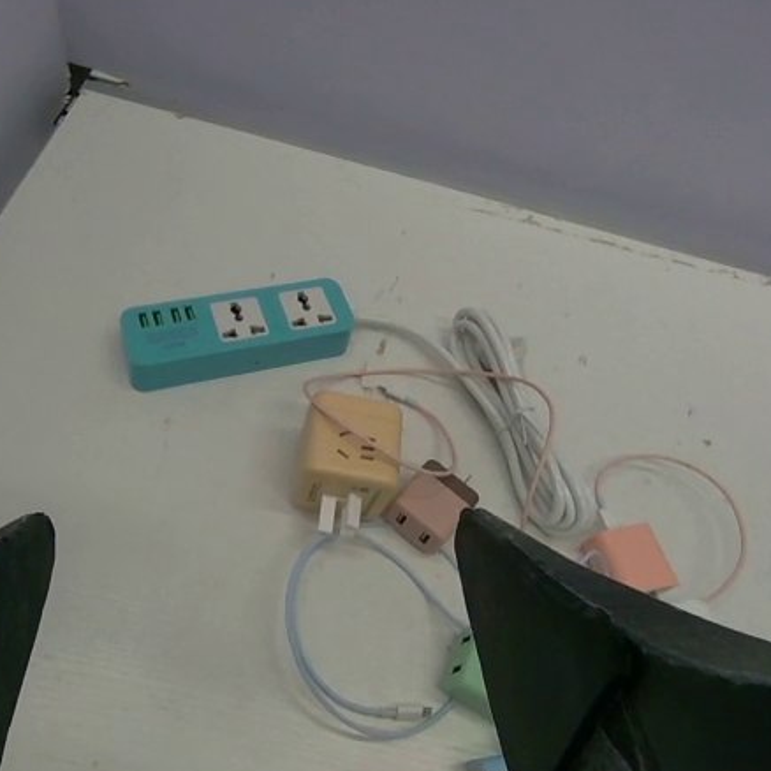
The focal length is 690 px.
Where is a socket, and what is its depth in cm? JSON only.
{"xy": [308, 307], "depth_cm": 48.1}
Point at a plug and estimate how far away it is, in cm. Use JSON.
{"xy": [430, 504], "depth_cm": 41.8}
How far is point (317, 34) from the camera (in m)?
0.567
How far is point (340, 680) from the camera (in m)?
0.383
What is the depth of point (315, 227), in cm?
56.7
